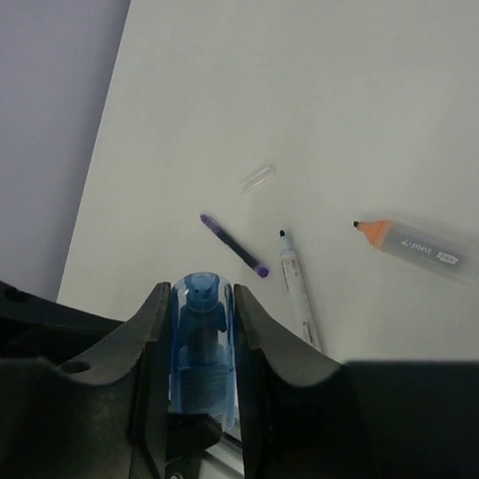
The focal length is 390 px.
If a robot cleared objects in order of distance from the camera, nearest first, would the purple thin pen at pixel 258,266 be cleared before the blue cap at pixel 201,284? No.
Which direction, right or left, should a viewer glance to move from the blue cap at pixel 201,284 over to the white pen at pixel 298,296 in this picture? Right.
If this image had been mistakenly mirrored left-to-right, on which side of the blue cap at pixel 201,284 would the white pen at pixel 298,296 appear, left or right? Left.
